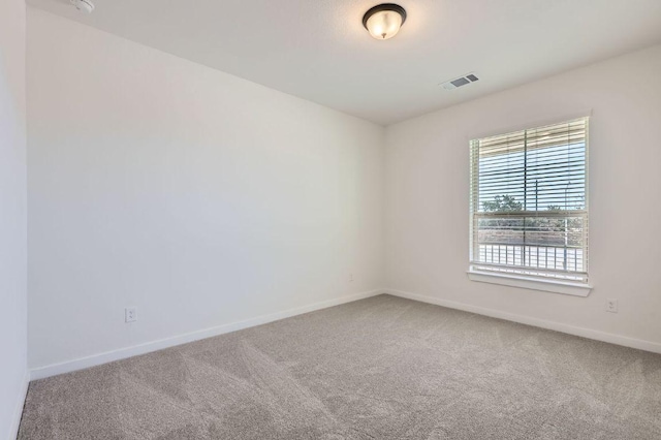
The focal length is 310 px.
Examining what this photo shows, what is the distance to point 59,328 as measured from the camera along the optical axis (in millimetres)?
2322

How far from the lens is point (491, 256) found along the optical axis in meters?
3.82

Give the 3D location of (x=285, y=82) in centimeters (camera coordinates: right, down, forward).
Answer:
(-50, -152, 343)

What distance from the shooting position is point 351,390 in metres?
2.08

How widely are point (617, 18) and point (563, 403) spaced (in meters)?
2.77

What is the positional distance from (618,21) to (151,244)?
4.17m

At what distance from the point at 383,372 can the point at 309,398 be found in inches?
25.2

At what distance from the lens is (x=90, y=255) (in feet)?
8.04

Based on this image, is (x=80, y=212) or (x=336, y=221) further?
(x=336, y=221)

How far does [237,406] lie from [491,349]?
218cm

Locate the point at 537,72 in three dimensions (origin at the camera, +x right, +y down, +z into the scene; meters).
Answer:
(2.12, -1.51, 3.18)

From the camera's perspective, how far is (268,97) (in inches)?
140

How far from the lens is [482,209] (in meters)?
3.89

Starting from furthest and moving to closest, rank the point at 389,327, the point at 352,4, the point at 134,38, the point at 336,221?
the point at 336,221
the point at 389,327
the point at 134,38
the point at 352,4

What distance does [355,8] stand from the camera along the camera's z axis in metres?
2.23

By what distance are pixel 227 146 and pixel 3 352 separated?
2.31 m

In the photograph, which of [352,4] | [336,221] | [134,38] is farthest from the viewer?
[336,221]

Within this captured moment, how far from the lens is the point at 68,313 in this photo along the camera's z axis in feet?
7.75

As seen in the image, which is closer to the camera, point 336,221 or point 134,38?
point 134,38

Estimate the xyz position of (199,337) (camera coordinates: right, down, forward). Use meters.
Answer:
(-1.27, 1.14, 3.01)

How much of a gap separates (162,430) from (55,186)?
6.24 ft

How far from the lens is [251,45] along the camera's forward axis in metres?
2.72

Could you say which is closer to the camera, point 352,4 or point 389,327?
point 352,4
